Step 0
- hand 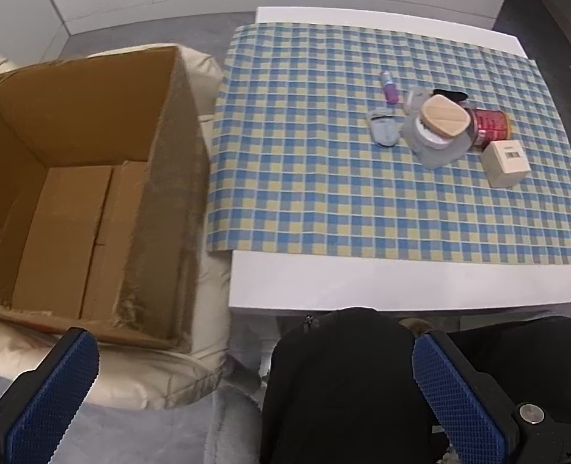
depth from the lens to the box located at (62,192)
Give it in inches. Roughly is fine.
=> Maybe 20 inches.
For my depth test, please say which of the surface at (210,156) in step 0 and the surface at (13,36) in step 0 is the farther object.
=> That would be the surface at (13,36) in step 0.
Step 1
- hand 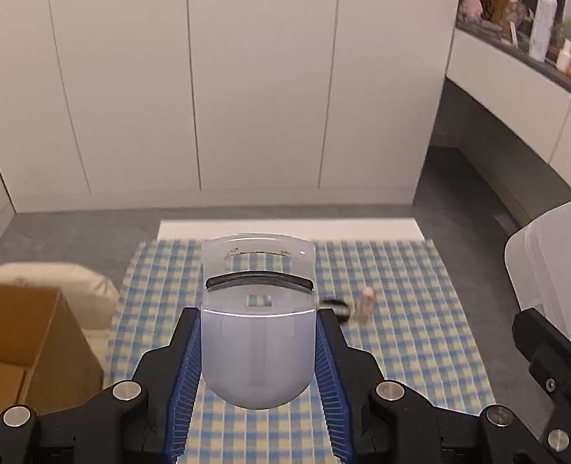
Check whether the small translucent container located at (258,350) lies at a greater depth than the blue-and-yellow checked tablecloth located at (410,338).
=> Nope
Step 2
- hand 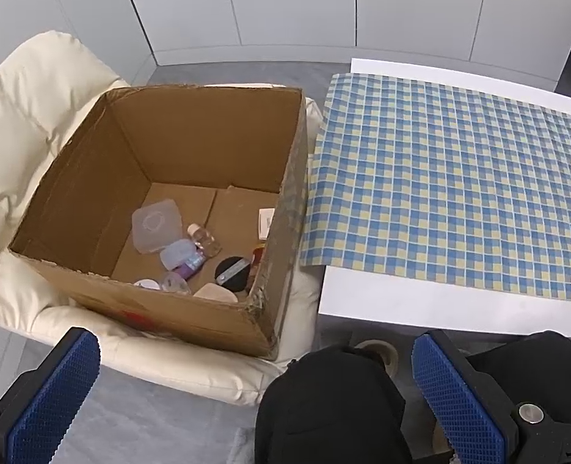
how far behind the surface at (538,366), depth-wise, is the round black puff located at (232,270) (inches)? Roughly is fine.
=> Depth difference is 9 inches.
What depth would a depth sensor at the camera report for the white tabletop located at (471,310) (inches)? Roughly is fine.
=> Maybe 18 inches.
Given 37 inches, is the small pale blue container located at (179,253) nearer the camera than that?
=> Yep
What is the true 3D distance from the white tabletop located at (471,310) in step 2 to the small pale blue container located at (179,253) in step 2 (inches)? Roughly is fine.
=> Somewhere around 17 inches.
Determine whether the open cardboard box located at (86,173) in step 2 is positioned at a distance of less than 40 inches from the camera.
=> Yep
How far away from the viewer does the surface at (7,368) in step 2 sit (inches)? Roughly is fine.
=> Looks like 34 inches.
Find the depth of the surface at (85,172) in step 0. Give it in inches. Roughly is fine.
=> Roughly 21 inches from the viewpoint.
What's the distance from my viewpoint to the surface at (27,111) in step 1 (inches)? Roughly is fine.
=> I'd estimate 44 inches.
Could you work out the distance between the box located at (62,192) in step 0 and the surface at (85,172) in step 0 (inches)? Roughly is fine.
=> Straight line: 2 inches.
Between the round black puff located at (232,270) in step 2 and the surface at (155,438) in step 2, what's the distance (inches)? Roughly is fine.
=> Close to 23 inches.
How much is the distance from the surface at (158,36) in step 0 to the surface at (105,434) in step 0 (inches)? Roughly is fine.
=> About 53 inches, straight-line.
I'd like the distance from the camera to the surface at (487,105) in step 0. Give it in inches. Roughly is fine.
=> Around 21 inches.
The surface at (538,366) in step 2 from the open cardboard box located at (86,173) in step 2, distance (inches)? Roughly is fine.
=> That's roughly 25 inches.
